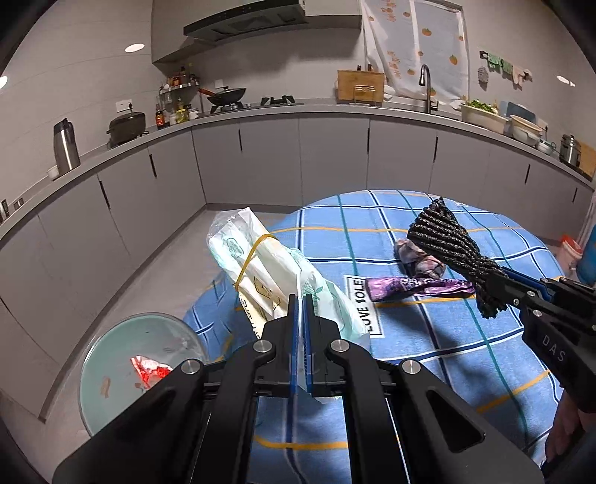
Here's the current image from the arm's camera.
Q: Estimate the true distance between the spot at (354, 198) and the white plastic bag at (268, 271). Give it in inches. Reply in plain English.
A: approx 14.8 inches
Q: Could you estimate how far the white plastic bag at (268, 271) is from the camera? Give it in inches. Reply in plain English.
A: Around 5.9 inches.
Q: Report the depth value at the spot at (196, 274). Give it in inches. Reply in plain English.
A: Its depth is about 48.1 inches.
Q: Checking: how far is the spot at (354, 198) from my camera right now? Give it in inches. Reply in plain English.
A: 18.9 inches, roughly.
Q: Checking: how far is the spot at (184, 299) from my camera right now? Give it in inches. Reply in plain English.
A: Depth: 42.1 inches.
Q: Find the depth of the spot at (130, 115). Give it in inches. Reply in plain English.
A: I'd say 40.7 inches.
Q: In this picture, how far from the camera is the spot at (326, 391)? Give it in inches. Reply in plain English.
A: Somewhere near 2.6 inches.
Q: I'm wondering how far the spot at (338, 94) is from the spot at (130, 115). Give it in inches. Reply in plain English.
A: 59.8 inches
